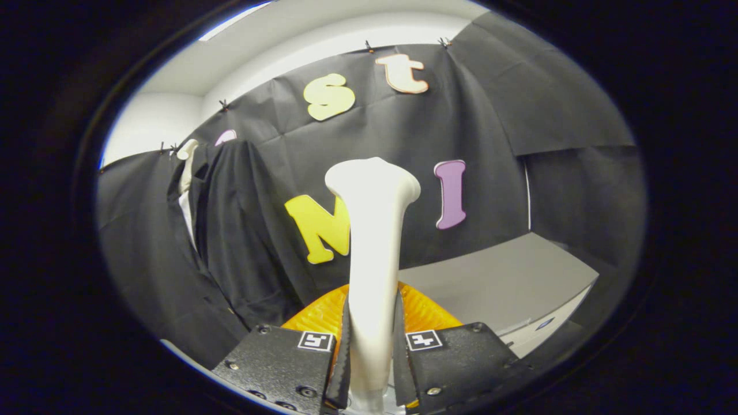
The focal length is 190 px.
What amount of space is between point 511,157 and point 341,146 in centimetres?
63.6

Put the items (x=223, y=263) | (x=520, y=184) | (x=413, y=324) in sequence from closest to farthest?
(x=413, y=324) → (x=223, y=263) → (x=520, y=184)

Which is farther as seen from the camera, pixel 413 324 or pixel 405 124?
pixel 405 124

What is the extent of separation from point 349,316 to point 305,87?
859 mm

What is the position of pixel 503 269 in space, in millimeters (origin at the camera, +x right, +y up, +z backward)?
(297, -157, -331)

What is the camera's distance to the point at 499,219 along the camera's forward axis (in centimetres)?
63.5

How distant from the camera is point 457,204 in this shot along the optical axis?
0.66 metres

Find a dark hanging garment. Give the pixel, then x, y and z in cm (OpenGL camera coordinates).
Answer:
(236, 230), at (-24.2, -4.1, -25.8)

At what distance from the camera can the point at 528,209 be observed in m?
0.56

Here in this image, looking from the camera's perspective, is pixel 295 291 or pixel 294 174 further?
pixel 294 174

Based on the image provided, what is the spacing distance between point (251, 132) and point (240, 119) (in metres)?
0.15

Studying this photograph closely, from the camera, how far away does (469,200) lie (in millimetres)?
651

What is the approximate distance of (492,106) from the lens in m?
0.48

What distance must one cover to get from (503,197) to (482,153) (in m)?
0.21

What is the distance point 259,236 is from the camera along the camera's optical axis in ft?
0.90

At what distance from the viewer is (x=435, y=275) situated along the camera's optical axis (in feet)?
1.38

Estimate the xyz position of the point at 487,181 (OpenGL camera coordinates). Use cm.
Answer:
(43.4, 12.6, -61.1)

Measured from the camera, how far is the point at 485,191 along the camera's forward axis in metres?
0.63
